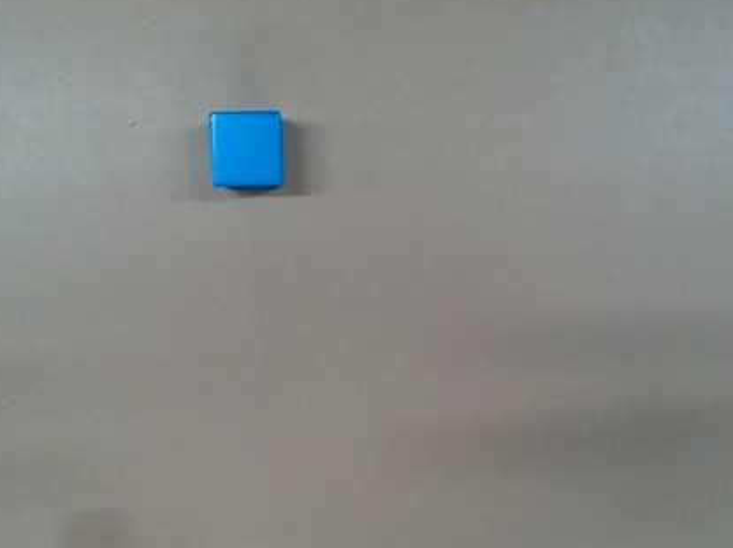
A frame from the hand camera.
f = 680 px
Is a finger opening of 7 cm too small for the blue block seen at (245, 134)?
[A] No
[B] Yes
[A] No
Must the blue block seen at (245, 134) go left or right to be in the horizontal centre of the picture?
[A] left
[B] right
[B] right
